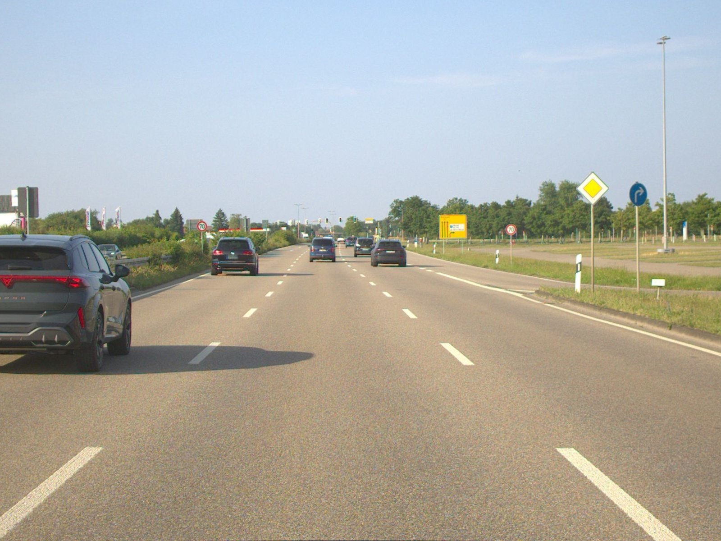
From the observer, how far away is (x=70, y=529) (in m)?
8.07

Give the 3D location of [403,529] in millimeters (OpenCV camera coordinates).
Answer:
(227, 1357, 8140)

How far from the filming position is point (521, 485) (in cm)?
971

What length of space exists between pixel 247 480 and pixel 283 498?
0.69 metres

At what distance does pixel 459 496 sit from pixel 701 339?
51.3 feet

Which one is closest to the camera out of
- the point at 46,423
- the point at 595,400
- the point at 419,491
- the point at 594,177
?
the point at 419,491

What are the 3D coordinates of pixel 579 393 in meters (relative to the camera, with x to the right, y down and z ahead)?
(2.19, 1.23, 15.51)

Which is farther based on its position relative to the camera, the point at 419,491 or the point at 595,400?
the point at 595,400

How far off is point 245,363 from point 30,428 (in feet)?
21.6

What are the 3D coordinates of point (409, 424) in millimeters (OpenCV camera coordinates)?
(407, 1262, 12769)

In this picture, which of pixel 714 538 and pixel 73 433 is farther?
pixel 73 433

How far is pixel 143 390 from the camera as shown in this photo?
15.5 m

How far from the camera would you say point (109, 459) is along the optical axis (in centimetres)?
1063

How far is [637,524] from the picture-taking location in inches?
329

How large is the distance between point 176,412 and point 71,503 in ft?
15.5

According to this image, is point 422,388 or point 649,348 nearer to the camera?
point 422,388

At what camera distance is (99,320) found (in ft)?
54.1

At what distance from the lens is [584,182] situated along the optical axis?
3764 centimetres

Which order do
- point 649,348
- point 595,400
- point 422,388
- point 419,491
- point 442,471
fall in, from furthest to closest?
point 649,348
point 422,388
point 595,400
point 442,471
point 419,491

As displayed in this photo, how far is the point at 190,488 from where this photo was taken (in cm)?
940

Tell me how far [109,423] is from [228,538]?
16.6 feet

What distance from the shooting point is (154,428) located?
12.4 metres

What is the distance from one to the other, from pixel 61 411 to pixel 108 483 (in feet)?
13.3
